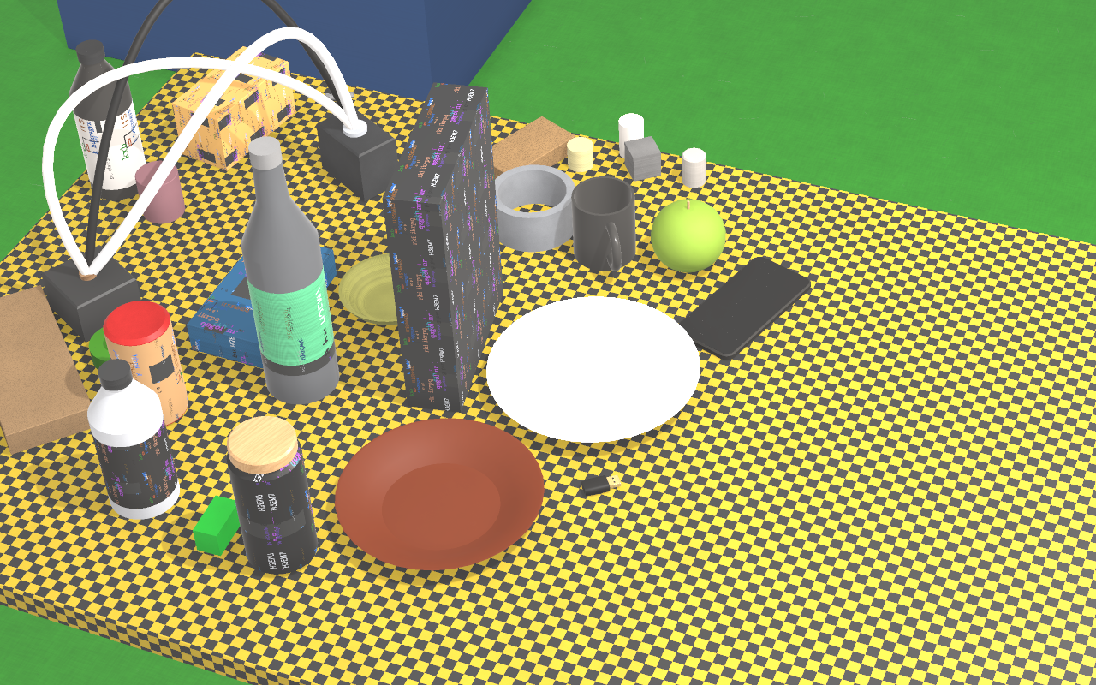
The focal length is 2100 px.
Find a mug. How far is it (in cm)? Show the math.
Pixel: (604, 223)
Edges: (602, 176), (604, 270)
Span in pixels = sqrt((604 - 602)^2 + (270 - 176)^2) = 94 px
Actual span: about 10.2 cm
Depth = focal length * actual span / span in pixels = 2100 * 10.2 / 94 = 227.9 cm
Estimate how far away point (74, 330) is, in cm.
224.4
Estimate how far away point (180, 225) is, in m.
2.370
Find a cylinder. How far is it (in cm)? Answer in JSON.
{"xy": [165, 199], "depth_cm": 235.2}
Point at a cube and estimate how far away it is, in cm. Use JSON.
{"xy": [642, 158], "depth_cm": 237.6}
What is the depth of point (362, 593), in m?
1.951
